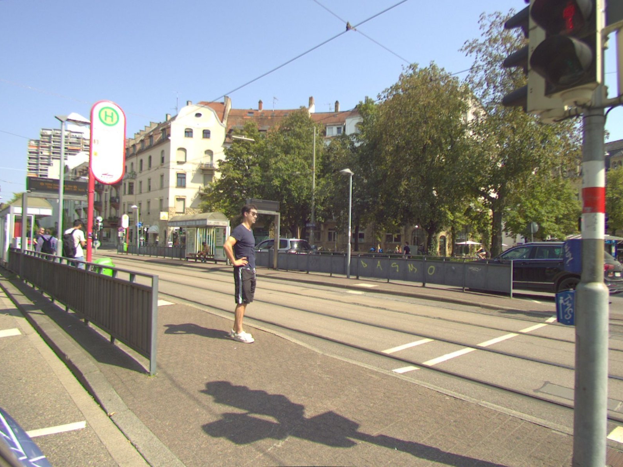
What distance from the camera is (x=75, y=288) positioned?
21.2 feet

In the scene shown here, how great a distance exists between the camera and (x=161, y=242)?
55159 millimetres

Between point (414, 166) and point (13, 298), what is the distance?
2236cm

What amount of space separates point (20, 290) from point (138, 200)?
181ft

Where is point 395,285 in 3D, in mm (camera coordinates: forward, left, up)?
(13413, -2901, -1728)

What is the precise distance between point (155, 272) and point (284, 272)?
397 inches

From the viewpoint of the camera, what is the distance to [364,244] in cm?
5020

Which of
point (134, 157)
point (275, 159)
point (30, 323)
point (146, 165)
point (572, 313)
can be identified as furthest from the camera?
point (134, 157)

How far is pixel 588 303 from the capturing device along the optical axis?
10121 mm

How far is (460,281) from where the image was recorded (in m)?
11.6

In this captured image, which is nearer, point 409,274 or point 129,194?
point 409,274

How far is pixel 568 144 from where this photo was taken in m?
19.3

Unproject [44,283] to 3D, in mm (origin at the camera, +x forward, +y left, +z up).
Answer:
(8824, 6050, -1101)

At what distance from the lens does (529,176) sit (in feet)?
60.6

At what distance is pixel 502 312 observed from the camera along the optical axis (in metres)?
9.32

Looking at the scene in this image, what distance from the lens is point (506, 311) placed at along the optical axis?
9472 mm

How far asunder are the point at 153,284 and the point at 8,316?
753cm

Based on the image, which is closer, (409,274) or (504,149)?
(409,274)

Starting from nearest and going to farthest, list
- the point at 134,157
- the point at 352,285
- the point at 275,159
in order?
the point at 352,285, the point at 275,159, the point at 134,157

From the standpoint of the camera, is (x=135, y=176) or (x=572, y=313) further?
(x=135, y=176)

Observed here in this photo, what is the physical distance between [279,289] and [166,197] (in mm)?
44653

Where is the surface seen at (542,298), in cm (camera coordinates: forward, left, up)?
(1102, -655, -179)

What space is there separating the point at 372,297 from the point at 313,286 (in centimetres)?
340
